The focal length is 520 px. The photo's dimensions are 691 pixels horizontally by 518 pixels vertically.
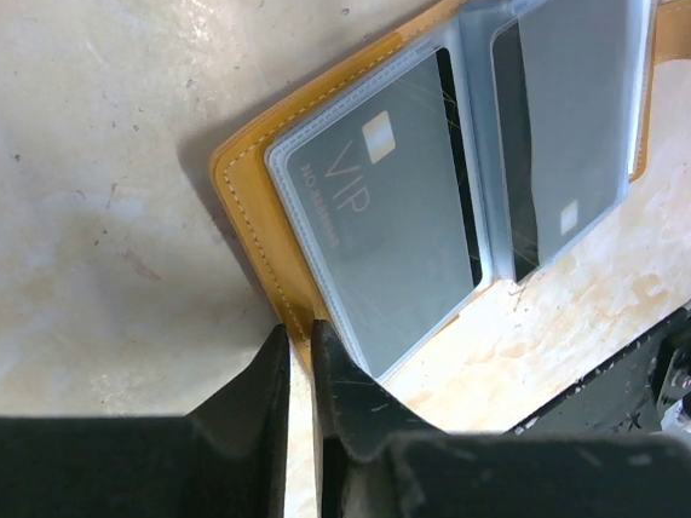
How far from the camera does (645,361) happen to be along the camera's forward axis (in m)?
0.338

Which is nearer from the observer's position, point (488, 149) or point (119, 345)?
point (119, 345)

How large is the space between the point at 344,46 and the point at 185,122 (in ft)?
0.139

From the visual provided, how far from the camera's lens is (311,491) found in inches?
7.67

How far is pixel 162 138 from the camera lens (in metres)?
0.107

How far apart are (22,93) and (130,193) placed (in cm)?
2.7

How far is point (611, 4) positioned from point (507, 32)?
0.043 m

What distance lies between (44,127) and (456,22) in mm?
99

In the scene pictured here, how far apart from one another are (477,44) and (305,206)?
59 millimetres

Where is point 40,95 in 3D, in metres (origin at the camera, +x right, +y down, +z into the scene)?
(-0.056, -0.030, 0.091)

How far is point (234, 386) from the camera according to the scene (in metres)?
0.095

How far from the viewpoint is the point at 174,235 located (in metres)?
0.118

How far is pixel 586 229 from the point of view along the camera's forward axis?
0.633 ft

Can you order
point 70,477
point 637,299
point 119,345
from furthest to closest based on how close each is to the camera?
1. point 637,299
2. point 119,345
3. point 70,477

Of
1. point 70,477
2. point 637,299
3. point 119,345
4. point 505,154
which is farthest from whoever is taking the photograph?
point 637,299

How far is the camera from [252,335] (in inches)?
5.71

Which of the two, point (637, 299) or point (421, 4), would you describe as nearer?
point (421, 4)

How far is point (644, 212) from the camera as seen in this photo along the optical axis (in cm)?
25.3

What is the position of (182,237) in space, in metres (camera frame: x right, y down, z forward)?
(-0.038, -0.005, 0.119)

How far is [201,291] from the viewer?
0.129 metres

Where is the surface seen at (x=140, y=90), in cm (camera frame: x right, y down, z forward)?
(-4.1, -3.4, 10.1)

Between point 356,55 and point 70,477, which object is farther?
point 356,55

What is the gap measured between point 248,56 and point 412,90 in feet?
0.136
